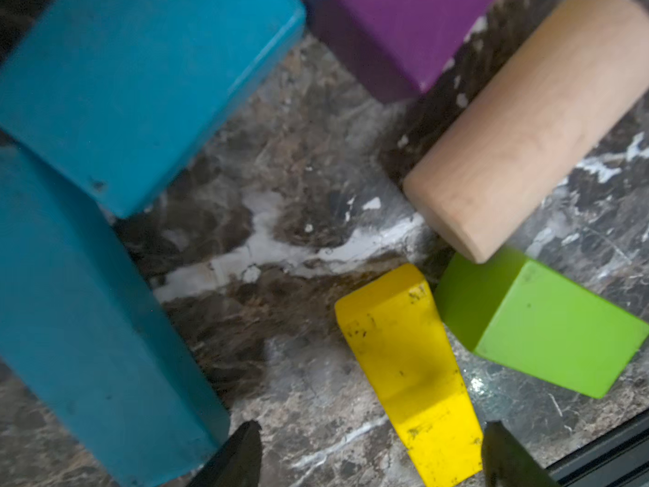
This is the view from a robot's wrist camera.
### To carry the yellow building block near (x=388, y=316) over to the plain wooden cylinder near (x=579, y=74), should the arm head toward the left side of the frame?
No

### If the image were spun half a turn in its own plane, would the lime-green block near (x=523, y=318) lie to the left or right of the purple block near (x=394, y=31)?
Left

### Does the left half of the photo contain more or less of the lime-green block near (x=523, y=318) than the right half?
Less

### If a robot mixed up left and right and fetched what it thought was the left one of the purple block near (x=394, y=31) and the plain wooden cylinder near (x=579, y=74) in this image, which would it bring, the plain wooden cylinder near (x=579, y=74) or the purple block near (x=394, y=31)?
The plain wooden cylinder

### Would the lens need a longer focus distance for the lime-green block near (x=523, y=318) than for the purple block near (x=394, y=31)?
Yes

### If the purple block near (x=394, y=31) were picked up and set down right beside the lime-green block near (x=523, y=318), would it have moved mostly toward the camera or away from the camera?
Away from the camera

